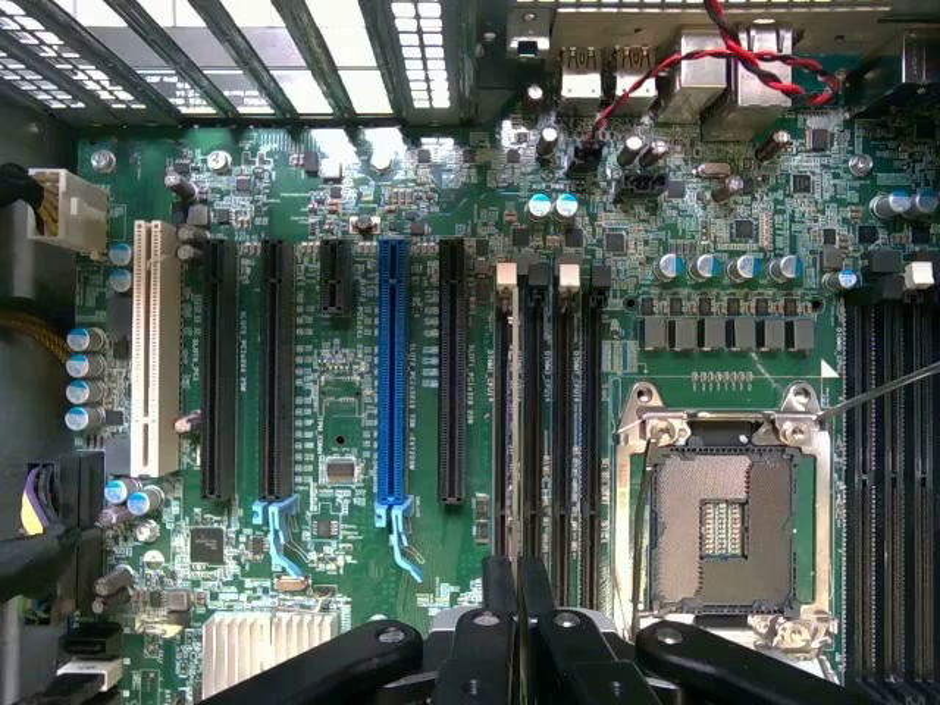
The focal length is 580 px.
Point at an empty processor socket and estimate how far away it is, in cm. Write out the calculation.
Pixel: (721, 522)
Edge pixels: (721, 612), (724, 447)
Size in the image = sqrt((724 - 721)^2 + (612 - 447)^2) = 165 px
True size: about 5.8 cm
Depth = focal length * true size / size in the image = 580 * 5.8 / 165 = 20.4 cm
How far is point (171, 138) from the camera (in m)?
0.207
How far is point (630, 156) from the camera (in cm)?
19.9
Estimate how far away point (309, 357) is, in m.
0.206
